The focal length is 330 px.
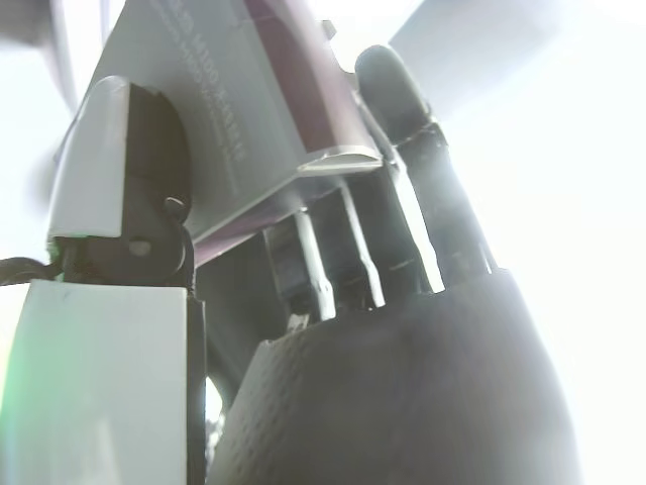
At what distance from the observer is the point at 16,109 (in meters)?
0.175

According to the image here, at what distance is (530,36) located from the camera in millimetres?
295

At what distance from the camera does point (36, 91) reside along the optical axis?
17.3cm

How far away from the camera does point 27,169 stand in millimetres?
222

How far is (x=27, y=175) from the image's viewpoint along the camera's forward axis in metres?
0.227

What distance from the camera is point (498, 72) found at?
331 millimetres

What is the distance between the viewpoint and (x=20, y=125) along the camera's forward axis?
0.187 m

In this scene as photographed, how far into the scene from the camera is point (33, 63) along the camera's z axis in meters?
0.158

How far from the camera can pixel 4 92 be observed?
0.535 ft
